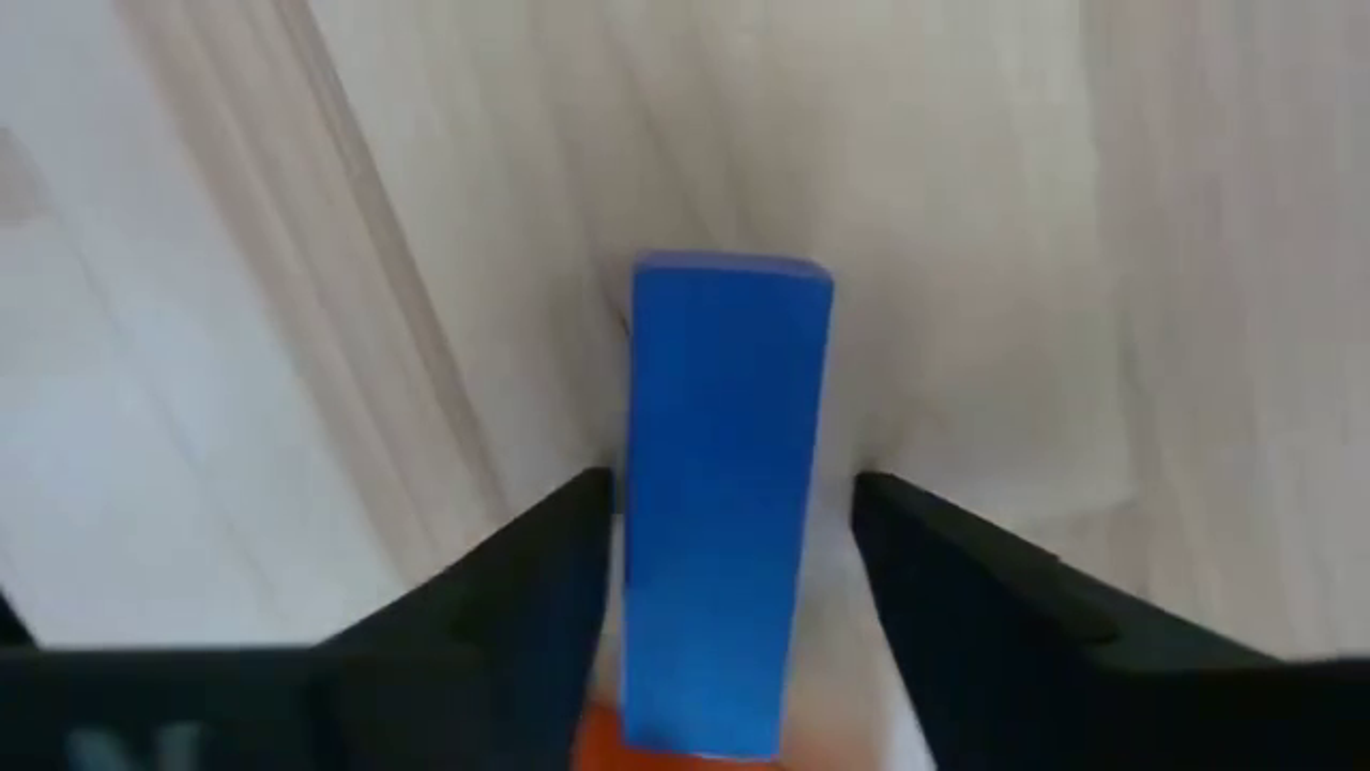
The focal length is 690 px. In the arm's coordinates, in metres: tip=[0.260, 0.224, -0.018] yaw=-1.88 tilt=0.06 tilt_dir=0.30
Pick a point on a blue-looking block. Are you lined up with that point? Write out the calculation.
Blue-looking block: pixel (728, 367)
Spot straight below the gripper: (750, 498)
Gap right in the picture ≈ -0.004 m
Gap up in the picture ≈ 0.026 m
Picture right, in the arm's axes = (cos(yaw), sin(yaw)) = (cos(-1.88), sin(-1.88)) = (-0.304, -0.953)
Picture up, in the arm's axes = (-sin(yaw), cos(yaw)) = (0.953, -0.304)
Move = gap right × picture right + gap up × picture up = -0.004 × (-0.304, -0.953) + 0.026 × (0.953, -0.304) = (0.026, -0.004) m
New position = tip + move = (0.260, 0.224) + (0.026, -0.004) = (0.286, 0.220) m
Length of the move = √(0.026² + (-0.004)²) = 0.026 m
Lined up (within 0.02 m)? 0.026 ≥ 0.02, so no
